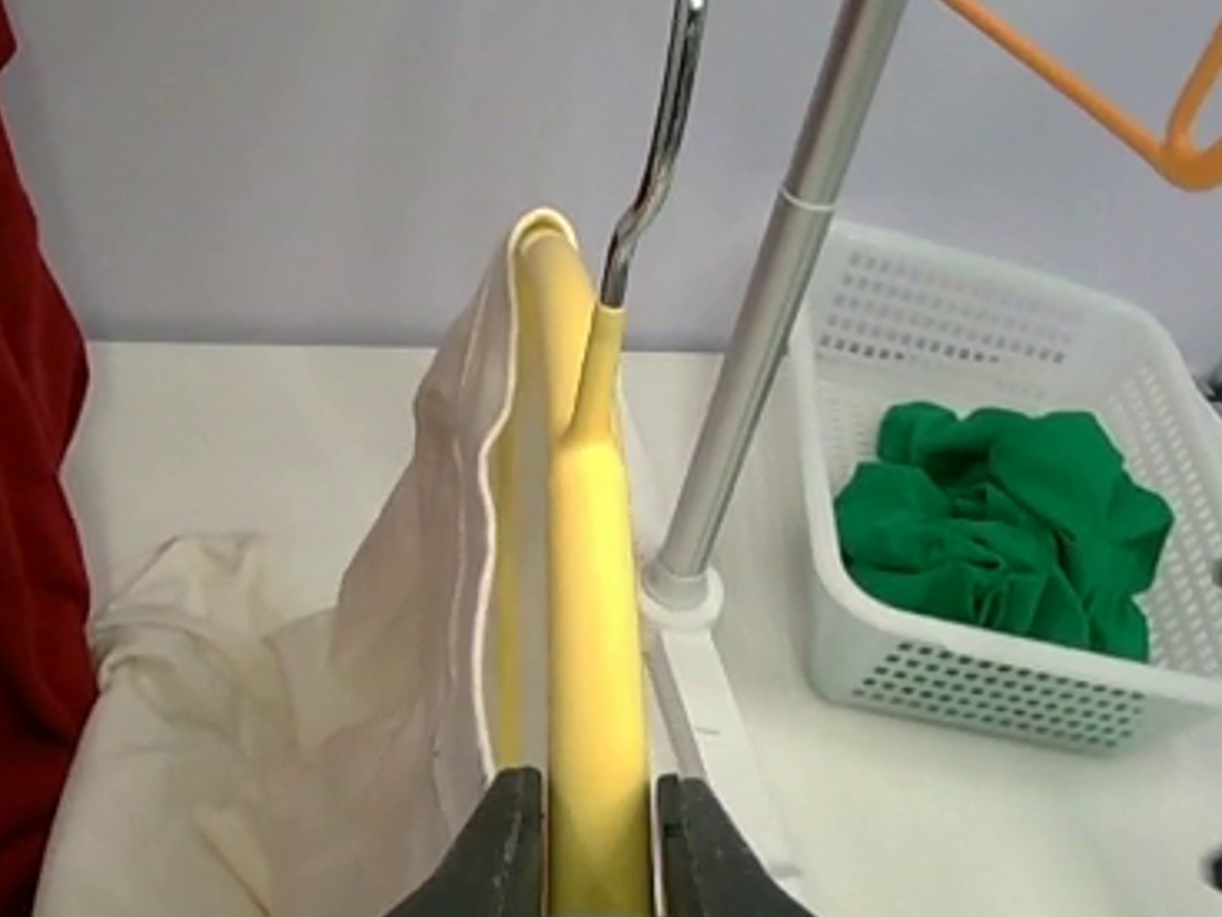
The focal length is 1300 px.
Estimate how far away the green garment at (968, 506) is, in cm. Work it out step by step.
Physical size ≈ 16.9 cm
Edges: (852, 482), (1161, 547)
Size in the image = √((1161 − 852)² + (547 − 482)²) = 316 px
Distance = focal length × physical size ÷ size in the image = 1300 × 16.9 ÷ 316 = 69.5 cm
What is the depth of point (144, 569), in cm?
59.7
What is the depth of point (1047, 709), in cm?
65.7
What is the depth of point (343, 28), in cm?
62.4
